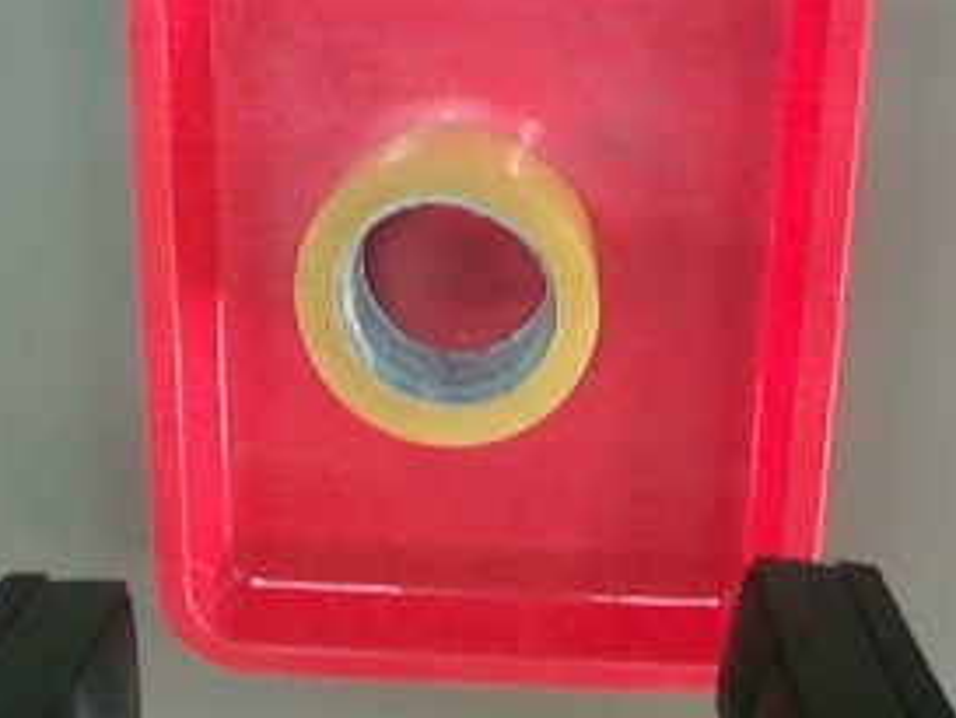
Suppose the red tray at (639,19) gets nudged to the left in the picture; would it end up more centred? yes
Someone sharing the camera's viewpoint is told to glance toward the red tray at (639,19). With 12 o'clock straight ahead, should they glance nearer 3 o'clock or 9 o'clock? 3 o'clock
